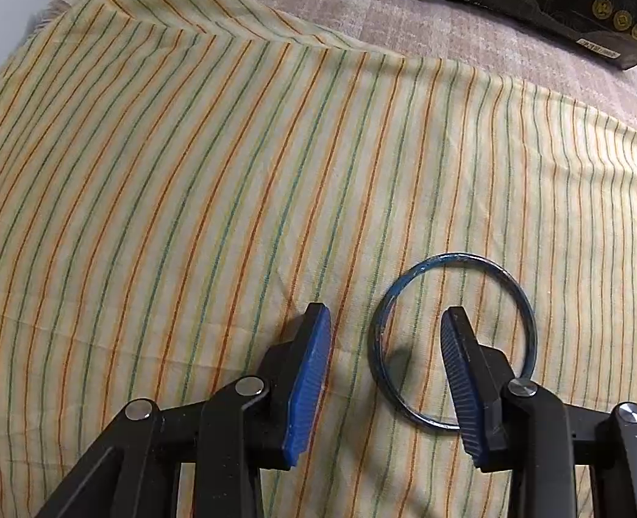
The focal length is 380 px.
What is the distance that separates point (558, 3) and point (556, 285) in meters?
0.185

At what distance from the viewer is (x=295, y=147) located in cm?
14.2

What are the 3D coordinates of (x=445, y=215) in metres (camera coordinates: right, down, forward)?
(0.050, -0.017, 0.143)

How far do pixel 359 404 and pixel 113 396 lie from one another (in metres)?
0.087

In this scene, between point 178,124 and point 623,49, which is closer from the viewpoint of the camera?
point 178,124

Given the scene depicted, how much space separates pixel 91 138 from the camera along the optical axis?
0.132m

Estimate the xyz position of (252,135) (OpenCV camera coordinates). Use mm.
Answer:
(-27, -47, 141)

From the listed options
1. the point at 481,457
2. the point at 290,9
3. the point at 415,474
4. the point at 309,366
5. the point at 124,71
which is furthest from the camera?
the point at 290,9

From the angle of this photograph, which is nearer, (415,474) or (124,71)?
(415,474)

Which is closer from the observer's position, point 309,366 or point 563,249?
point 309,366

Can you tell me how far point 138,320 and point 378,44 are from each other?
165 millimetres

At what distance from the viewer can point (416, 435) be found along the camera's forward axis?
0.122 metres

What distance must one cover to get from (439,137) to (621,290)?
0.126 m

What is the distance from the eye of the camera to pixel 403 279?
134mm

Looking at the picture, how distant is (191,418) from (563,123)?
218 millimetres

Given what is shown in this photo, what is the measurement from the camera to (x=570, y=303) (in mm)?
143

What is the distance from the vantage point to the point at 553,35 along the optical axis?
0.191m

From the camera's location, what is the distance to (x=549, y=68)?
7.16 inches

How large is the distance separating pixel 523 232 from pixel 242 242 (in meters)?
0.117

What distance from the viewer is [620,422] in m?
0.056

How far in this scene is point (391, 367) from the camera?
0.418 ft

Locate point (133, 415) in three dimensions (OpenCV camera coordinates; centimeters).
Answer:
(-4.3, 3.6, 7.3)

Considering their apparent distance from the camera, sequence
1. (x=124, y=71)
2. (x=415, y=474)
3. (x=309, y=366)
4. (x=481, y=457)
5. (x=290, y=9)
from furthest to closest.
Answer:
(x=290, y=9) → (x=124, y=71) → (x=415, y=474) → (x=309, y=366) → (x=481, y=457)
